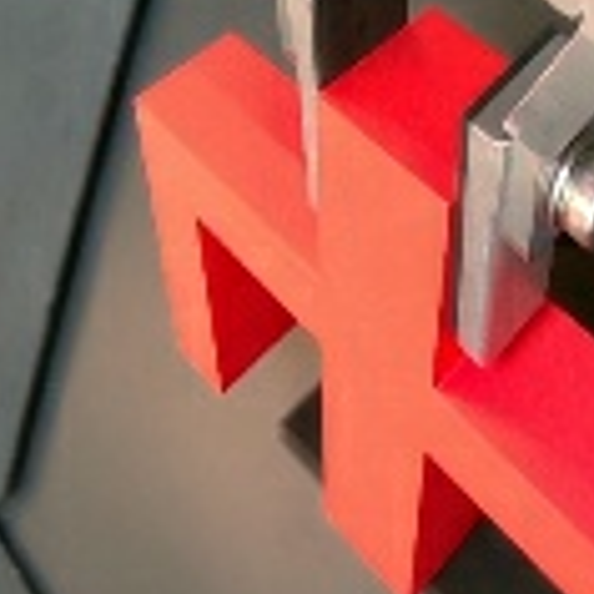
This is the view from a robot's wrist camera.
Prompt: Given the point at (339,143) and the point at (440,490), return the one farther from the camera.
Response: The point at (440,490)

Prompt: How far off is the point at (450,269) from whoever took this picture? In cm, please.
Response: 12.9 cm

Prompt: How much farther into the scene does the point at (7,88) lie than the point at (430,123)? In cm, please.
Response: 19.8 cm

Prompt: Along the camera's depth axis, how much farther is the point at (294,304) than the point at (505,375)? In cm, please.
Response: 2.8 cm

